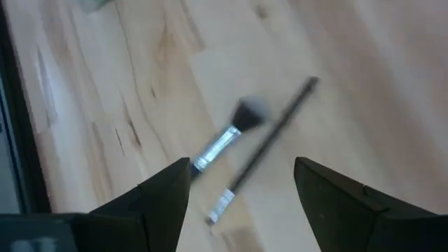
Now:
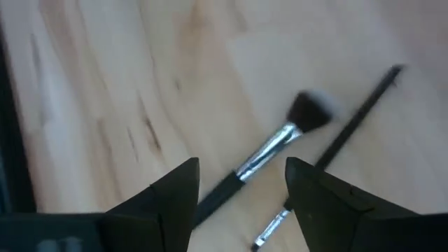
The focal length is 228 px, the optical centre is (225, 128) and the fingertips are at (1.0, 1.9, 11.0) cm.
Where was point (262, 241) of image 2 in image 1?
[216, 217]
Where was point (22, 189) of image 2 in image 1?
[36, 181]
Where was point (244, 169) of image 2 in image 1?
[201, 161]
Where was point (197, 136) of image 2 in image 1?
[168, 135]
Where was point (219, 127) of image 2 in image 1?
[183, 128]
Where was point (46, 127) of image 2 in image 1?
[52, 128]
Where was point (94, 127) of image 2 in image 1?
[89, 128]
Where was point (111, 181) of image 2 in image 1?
[104, 174]
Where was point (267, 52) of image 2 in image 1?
[219, 66]
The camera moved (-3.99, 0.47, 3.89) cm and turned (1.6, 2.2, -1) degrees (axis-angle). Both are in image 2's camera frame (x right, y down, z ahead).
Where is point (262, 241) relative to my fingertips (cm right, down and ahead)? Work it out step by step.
In image 1: (216, 217)
Lens distortion: small
Corrected for the turn = (216, 217) rotated by (-1.6, -2.2, 1) degrees = (205, 224)
Parallax in x = 205 - 262 = -57 px
Pixels from centre = 205 - 225 = -20 px
Depth = (focal length * move right - pixels from centre * move ahead) / parallax = (228 * (-3.99) - (-20) * 3.89) / (-57) = (-909.72 - (-77.8)) / (-57) = -831.92 / (-57) = 14.6 cm
Right of the camera = (x - centre x) * depth / focal length = (262 - 225) * 14.6 / 228 = 2.4 cm
Down from the camera = (y - centre y) * depth / focal length = (241 - 128) * 14.6 / 228 = 7.2 cm
From the fingertips = (right, down, depth) - fingertips = (2.4, 7.2, 14.6) - (1.0, 1.9, 11.0) = (1.4, 5.3, 3.6) cm
Between the fingers? no
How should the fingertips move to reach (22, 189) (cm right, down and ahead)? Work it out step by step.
In image 1: (36, 181)
Lens distortion: small
Corrected for the turn = (36, 181) rotated by (-1.6, -2.2, 1) degrees = (18, 186)
Parallax in x = 18 - 22 = -4 px, too small to triangulate
Estimated depth ≈ 21.0 cm
Right of the camera ≈ -19.1 cm
Down from the camera ≈ 5.7 cm
From the fingertips = (right, down, depth) - fingertips = (-19.1, 5.7, 21.0) - (1.0, 1.9, 11.0) = (-20.1, 3.8, 10.0) cm
Between the fingers? no
